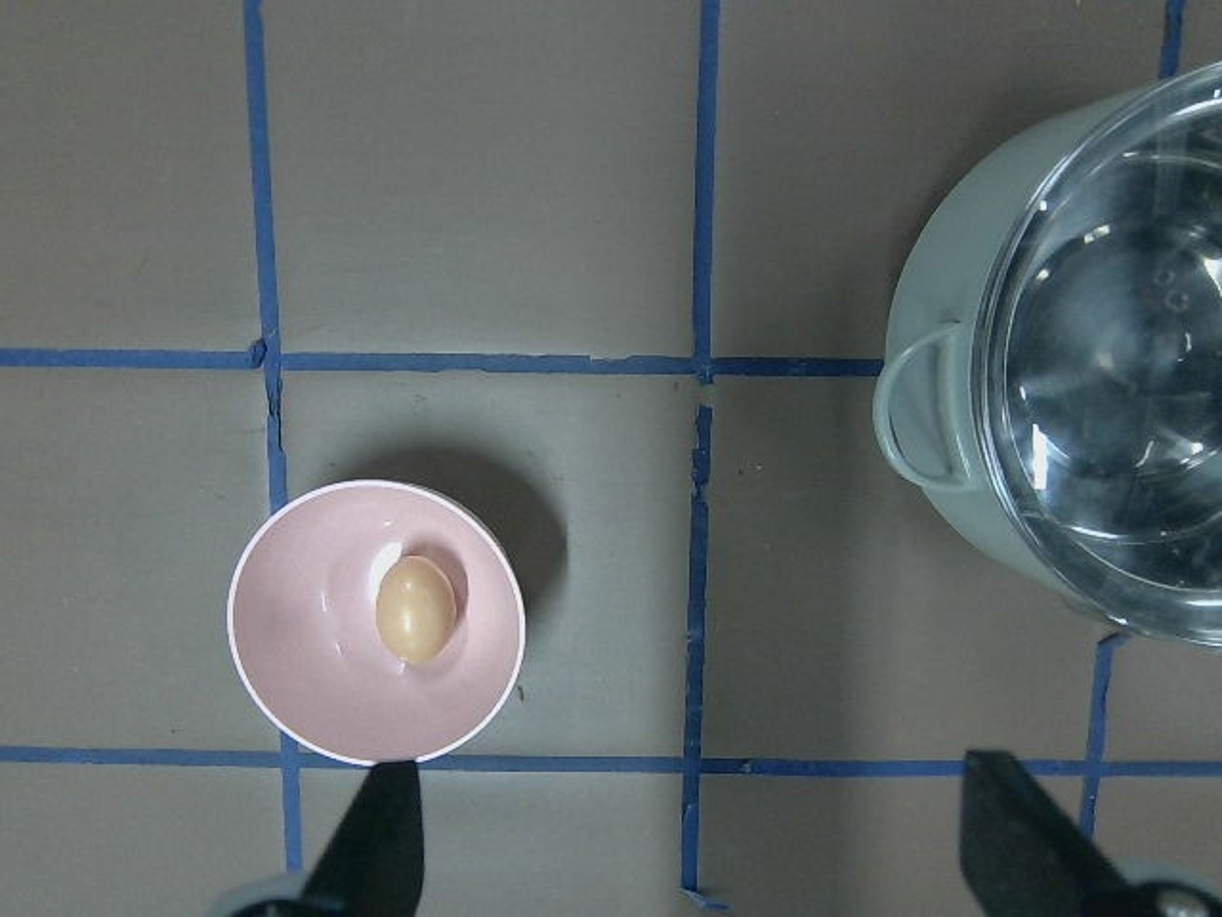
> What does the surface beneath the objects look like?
Grey-brown with a blue tape grid
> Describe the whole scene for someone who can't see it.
A pink bowl holding an egg sits on a grey-brown surface marked with lines of blue tape. To the right is a pale green pot with a clear lid, partly cut off by the edge of the photo. Two dark gripper fingers are visible at the bottom.
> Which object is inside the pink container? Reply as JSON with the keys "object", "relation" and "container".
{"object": "egg", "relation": "in", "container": "pink bowl"}
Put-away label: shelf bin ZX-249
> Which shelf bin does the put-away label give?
The label gives shelf bin ZX-249.
> open gripper how much for the egg @ column 415, row 606? Use cm.
4.1 centimetres
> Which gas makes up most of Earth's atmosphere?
Nitrogen
